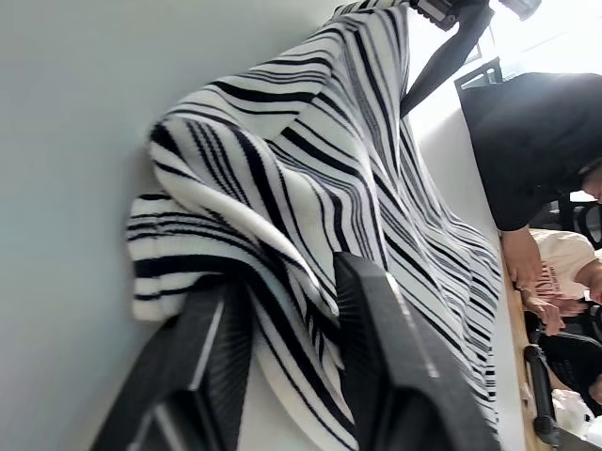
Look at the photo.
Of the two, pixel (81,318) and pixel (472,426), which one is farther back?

Pixel (81,318).

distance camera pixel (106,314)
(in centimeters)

6.9 centimeters.

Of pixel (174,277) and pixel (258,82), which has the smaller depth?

Pixel (174,277).

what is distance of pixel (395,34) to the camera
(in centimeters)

16.5 centimeters.

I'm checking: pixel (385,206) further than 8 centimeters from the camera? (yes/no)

Yes.

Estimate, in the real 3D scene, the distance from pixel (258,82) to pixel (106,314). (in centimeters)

9.8 centimeters.

